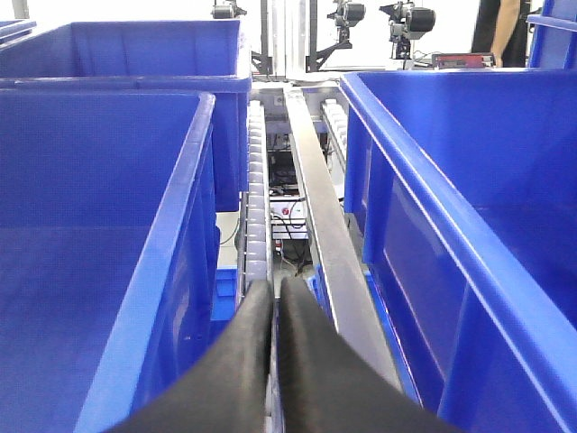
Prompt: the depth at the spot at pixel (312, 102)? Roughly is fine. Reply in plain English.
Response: In this image, the depth of the spot at pixel (312, 102) is roughly 40 inches.

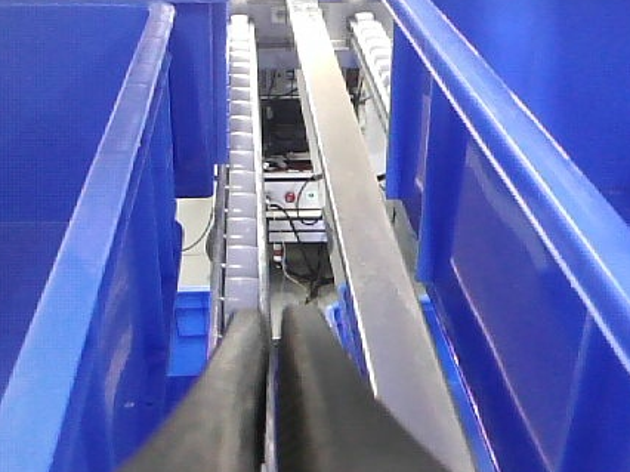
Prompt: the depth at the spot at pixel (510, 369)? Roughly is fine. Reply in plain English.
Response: In this image, the depth of the spot at pixel (510, 369) is roughly 13 inches.

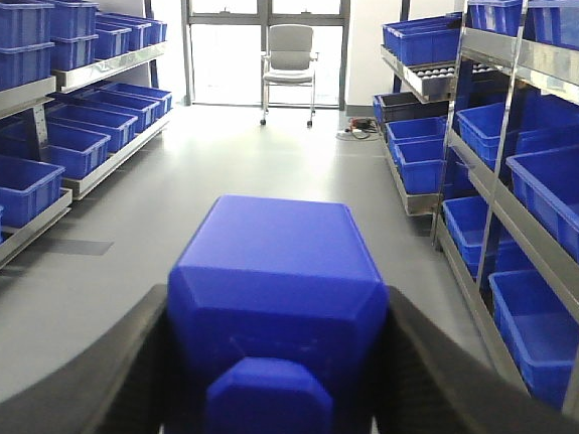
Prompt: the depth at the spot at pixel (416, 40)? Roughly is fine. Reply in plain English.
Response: In this image, the depth of the spot at pixel (416, 40) is roughly 100 inches.

